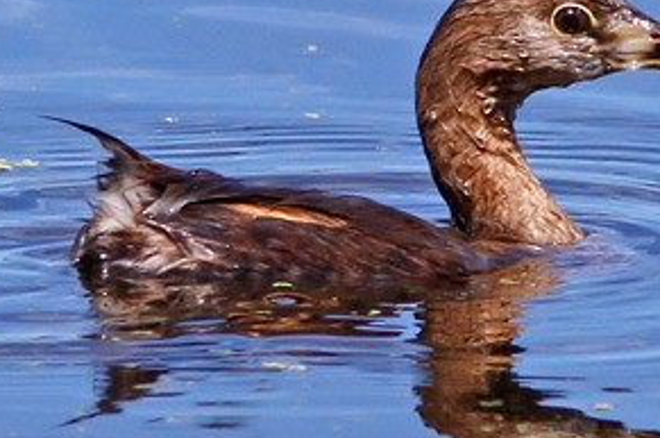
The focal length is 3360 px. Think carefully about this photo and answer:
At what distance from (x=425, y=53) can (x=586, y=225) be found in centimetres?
83

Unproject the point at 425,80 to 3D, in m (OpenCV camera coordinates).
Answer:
(0.33, -0.48, 11.74)

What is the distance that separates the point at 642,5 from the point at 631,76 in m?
0.45

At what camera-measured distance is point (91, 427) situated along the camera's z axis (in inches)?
338

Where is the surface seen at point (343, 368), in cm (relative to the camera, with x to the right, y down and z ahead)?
(4, 42, 935)

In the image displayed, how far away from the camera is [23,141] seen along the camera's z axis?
489 inches

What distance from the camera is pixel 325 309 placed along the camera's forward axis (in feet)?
33.4

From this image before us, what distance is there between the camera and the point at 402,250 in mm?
10611

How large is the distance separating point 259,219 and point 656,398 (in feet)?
6.11

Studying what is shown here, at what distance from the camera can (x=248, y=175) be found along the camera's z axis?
12.1 m

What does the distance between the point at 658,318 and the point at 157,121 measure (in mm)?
3248

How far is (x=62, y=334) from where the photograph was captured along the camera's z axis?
9723 millimetres

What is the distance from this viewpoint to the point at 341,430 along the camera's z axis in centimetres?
867

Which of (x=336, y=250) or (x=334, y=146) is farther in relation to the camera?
(x=334, y=146)

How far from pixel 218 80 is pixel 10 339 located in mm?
3815

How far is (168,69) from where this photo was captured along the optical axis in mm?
13426

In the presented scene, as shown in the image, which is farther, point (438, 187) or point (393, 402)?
point (438, 187)

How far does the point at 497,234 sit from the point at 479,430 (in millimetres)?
2731

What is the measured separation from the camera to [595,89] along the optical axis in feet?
45.5

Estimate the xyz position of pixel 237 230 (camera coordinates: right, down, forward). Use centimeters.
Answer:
(-29, 4, 1050)

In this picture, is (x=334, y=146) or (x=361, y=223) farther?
(x=334, y=146)
